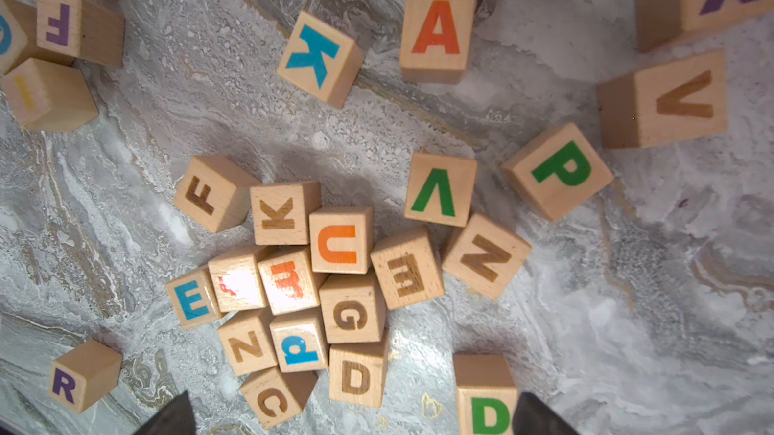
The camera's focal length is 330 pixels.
What planar move lines the claw up with the block, no forward motion?
[A] right: 1 in; up: 4 in
[B] right: 1 in; down: 4 in
[C] left: 1 in; up: 4 in
[D] left: 1 in; down: 4 in
Answer: A
Along the approach axis only, how far from the fingertips to the block (inches)? Round it.
Answer: 4 in
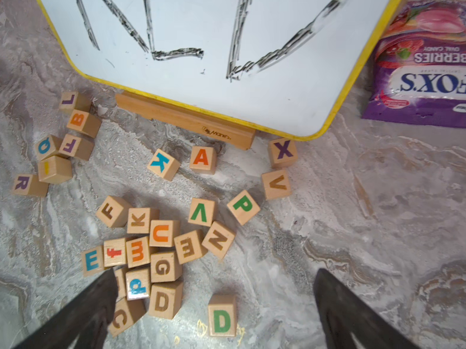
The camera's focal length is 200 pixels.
What planar move lines the claw up with the purple candy bag seen at [427, 63], no forward motion?
[A] right: 10 in; down: 3 in
[B] left: 10 in; down: 3 in
[C] right: 10 in; up: 3 in
[D] left: 10 in; up: 3 in
Answer: C
Along the approach axis only, how far from the fingertips to the purple candy bag seen at [427, 63]?
[A] 4 in
[B] 16 in
[C] 33 in
[D] 8 in
Answer: D
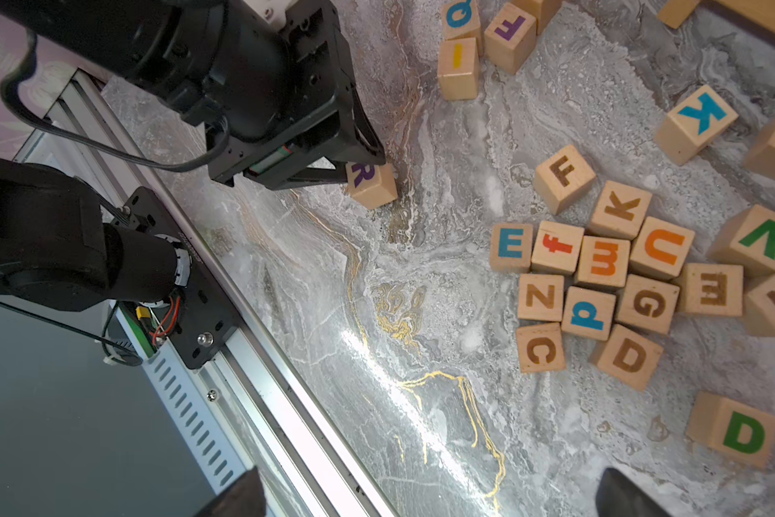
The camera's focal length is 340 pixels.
Along the approach axis only, how far from the fingertips to the aluminium rail seen at [276, 367]?
[A] 1 in
[B] 4 in
[C] 8 in
[D] 2 in
Answer: C
